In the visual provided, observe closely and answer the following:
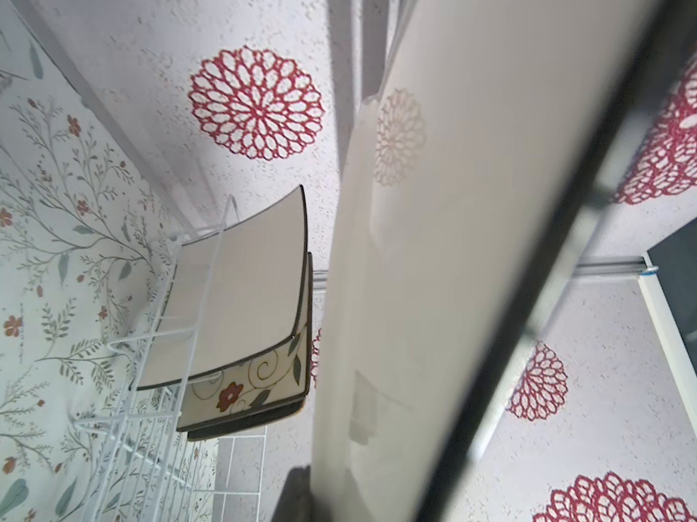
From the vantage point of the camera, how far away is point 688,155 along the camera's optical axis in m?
0.586

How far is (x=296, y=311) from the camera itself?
13.88 inches

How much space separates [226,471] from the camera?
0.743 m

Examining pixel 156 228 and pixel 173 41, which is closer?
pixel 173 41

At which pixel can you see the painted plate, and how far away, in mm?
(239, 392), 470 mm

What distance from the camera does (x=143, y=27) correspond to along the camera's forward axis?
0.389m

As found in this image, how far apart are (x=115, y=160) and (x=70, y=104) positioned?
0.256 ft

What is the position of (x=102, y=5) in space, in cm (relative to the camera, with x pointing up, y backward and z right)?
(23.5, -36.8, -24.2)

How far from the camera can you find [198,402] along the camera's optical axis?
1.601 ft

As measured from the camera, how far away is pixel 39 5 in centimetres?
35.7

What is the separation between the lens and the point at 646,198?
2.228 feet

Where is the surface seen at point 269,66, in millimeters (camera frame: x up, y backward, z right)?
(210, -436, -93)

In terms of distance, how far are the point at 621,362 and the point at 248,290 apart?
825 millimetres

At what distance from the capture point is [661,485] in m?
0.717

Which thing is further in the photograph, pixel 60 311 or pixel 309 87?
pixel 309 87

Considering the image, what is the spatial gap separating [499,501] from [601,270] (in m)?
0.540

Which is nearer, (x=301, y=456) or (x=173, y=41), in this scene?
(x=173, y=41)

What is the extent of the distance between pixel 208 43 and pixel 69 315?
300 mm
